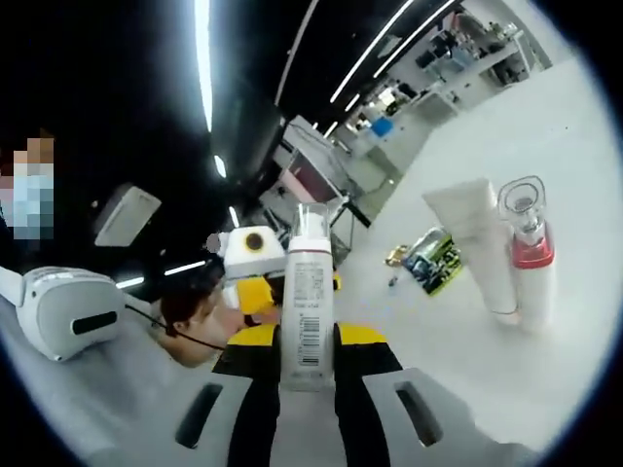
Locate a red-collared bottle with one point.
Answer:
[527,258]

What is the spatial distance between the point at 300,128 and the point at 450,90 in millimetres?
3522

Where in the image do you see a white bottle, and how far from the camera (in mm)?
(309, 302), 106 mm

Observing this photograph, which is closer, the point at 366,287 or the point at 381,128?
the point at 366,287

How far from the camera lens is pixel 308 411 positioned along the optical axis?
0.262 m

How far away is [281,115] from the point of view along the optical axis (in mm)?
499

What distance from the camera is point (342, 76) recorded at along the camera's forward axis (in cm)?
369.0

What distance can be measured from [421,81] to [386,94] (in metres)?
0.972

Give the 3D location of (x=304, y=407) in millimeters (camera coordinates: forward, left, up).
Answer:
(276, 8, -312)

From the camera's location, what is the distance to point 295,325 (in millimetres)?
99

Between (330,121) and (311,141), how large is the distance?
92.6 cm

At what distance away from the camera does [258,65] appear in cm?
218.6

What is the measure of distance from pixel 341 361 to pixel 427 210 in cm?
50.7

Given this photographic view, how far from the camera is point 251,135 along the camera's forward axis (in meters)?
0.658

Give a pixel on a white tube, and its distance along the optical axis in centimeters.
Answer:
[477,243], 11.8 centimeters

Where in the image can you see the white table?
(545,146)

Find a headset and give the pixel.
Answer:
(70, 309)

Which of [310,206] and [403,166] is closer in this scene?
[310,206]

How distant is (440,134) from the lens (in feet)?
2.558

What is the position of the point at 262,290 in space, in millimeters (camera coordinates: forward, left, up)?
(138, 32, -39)

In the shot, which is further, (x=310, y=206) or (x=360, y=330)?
(x=310, y=206)

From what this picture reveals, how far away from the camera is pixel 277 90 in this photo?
3.023 metres
